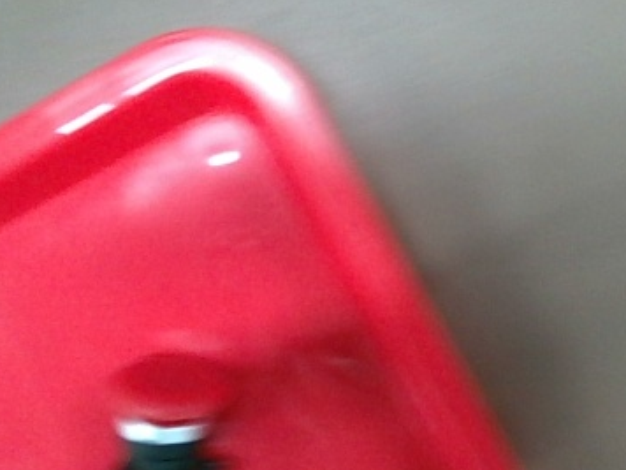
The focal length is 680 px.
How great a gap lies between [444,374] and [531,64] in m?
0.113

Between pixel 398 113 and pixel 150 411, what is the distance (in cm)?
13.4

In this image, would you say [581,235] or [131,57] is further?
[581,235]

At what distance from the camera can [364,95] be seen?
24.1 cm

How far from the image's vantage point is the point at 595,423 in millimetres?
258

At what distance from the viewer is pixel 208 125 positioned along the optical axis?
243 mm

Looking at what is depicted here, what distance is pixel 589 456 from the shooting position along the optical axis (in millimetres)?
260

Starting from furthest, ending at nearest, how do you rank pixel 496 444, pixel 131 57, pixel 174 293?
pixel 174 293 > pixel 496 444 > pixel 131 57

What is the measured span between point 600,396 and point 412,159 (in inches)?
4.67

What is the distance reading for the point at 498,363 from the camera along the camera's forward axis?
10.06 inches

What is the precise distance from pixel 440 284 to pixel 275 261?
62 mm

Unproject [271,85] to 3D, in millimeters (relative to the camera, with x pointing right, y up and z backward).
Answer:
(-13, 46, -214)

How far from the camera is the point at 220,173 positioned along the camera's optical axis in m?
0.246

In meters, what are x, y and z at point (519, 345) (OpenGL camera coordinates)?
(0.079, -0.042, -0.254)

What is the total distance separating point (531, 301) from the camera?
25.1 cm

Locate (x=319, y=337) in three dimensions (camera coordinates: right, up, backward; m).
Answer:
(0.003, -0.038, -0.255)

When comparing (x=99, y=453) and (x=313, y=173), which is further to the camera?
(x=99, y=453)

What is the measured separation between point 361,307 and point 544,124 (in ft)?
0.308

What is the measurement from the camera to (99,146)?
230 mm

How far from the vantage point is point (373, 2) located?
9.31 inches

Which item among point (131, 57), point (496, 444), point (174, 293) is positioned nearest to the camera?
point (131, 57)

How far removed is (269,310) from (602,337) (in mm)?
127
